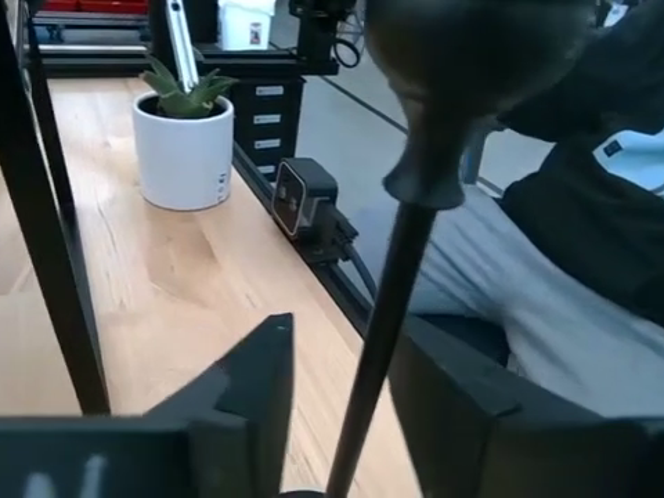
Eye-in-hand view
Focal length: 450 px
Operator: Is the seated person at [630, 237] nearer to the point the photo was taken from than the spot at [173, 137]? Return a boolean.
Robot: False
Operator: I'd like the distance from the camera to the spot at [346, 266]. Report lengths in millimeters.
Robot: The depth is 301 mm.
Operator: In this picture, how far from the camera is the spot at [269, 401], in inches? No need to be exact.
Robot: Looks like 3 in.
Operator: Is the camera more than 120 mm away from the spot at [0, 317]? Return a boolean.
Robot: True
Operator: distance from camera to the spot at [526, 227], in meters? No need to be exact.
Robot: 0.65 m or so.
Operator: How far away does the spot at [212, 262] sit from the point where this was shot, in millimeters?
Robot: That's 303 mm.
